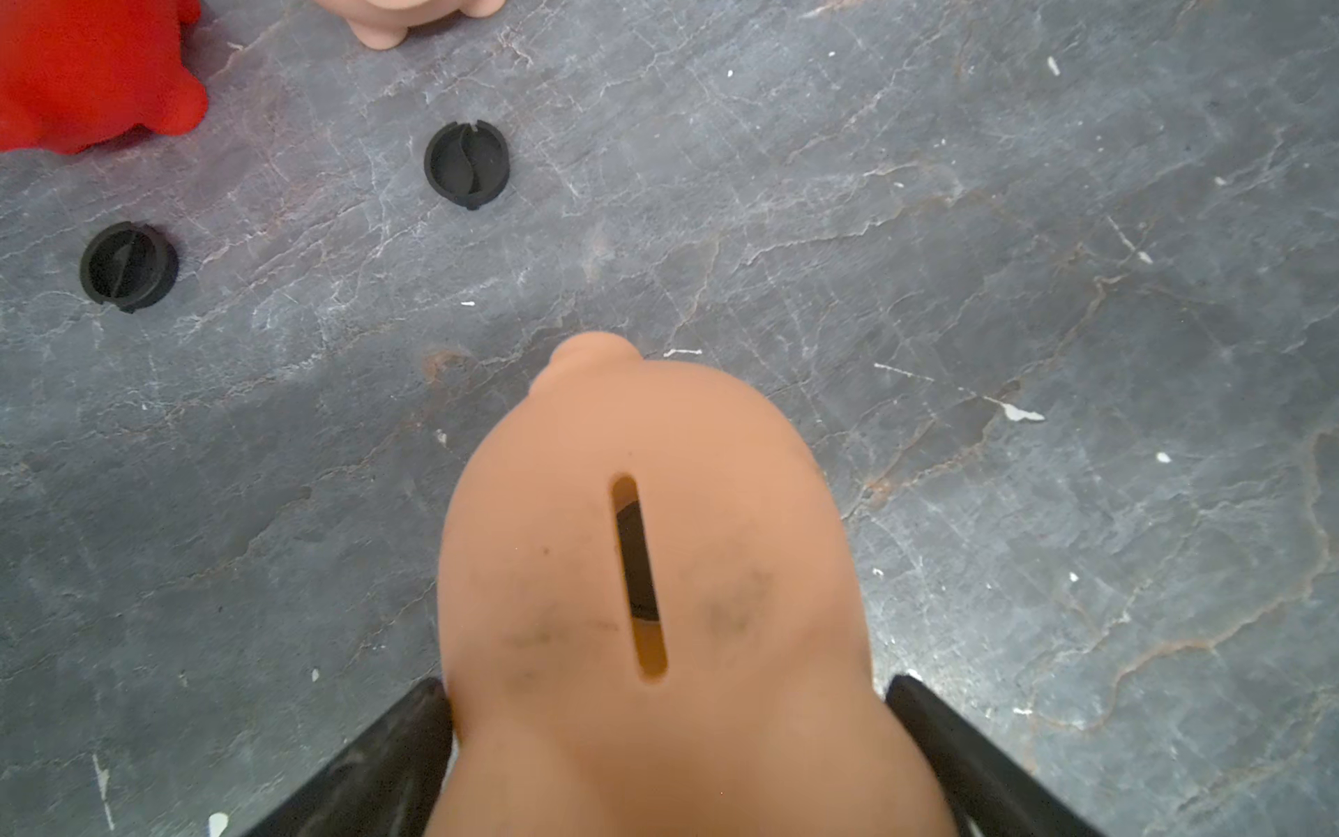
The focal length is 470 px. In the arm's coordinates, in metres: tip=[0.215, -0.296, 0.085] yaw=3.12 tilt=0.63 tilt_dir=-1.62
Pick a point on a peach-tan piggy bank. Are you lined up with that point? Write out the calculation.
Peach-tan piggy bank: at (653, 579)
Where the gripper would land, going straight down: (665, 687)
Offset right in the image ~ -0.002 m
Offset up in the image ~ 0.023 m
Image right, in the arm's axes = (cos(yaw), sin(yaw)) = (cos(3.12), sin(3.12)) = (-1.000, 0.022)
Image up, in the arm's axes = (-sin(yaw), cos(yaw)) = (-0.022, -1.000)
Move = offset right * image right + offset up * image up = -0.002 * (-1.000, 0.022) + 0.023 * (-0.022, -1.000) = (0.001, -0.023) m
Goal = tip + move = (0.215, -0.296) + (0.001, -0.023) = (0.216, -0.319) m
Length of the move = sqrt(0.001**2 + (-0.023)**2) = 0.023 m
Lined up (within 0.02 m)? 0.023 >= 0.02, so no
